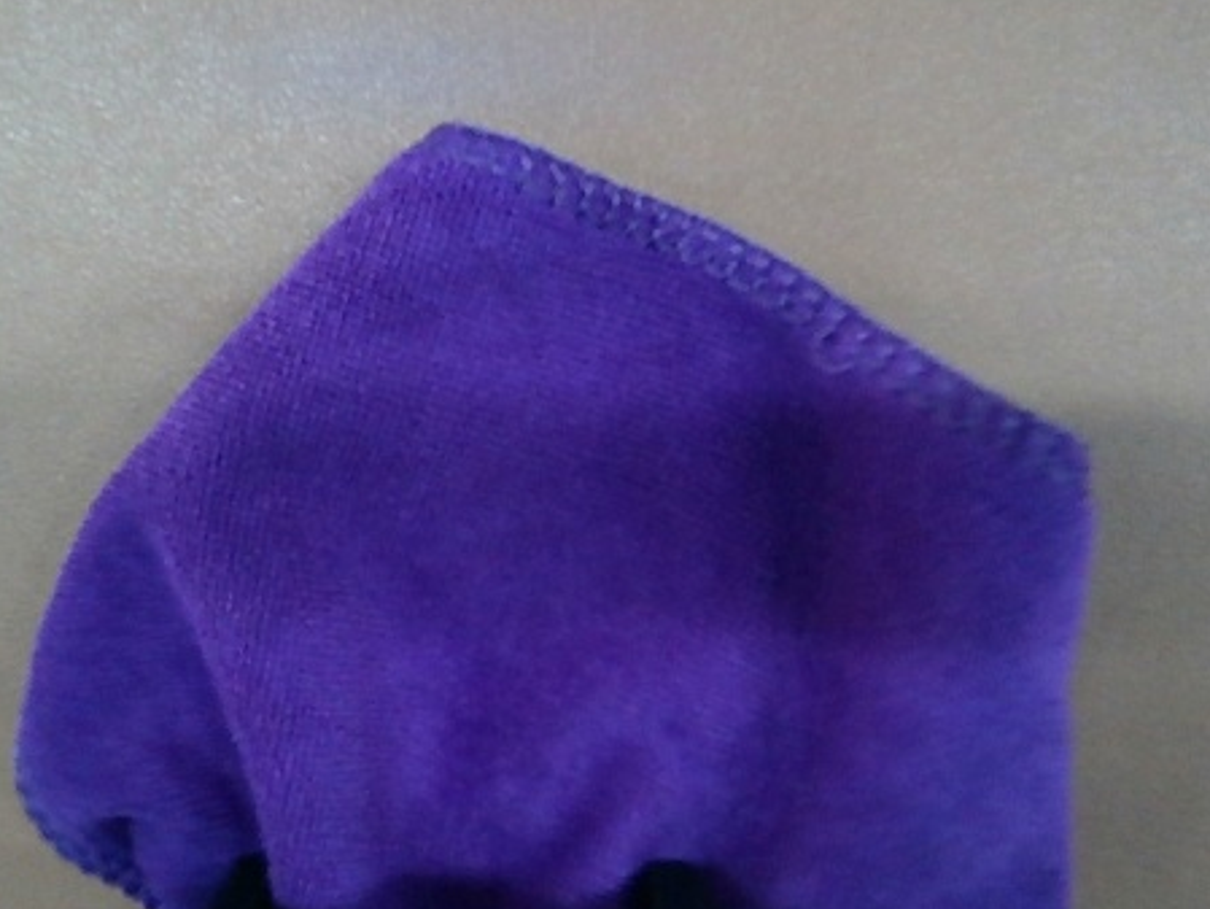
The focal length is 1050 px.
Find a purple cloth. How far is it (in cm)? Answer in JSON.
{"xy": [559, 556], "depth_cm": 13.2}
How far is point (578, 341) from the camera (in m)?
0.129
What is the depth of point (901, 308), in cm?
13.7
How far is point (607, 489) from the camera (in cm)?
13.1
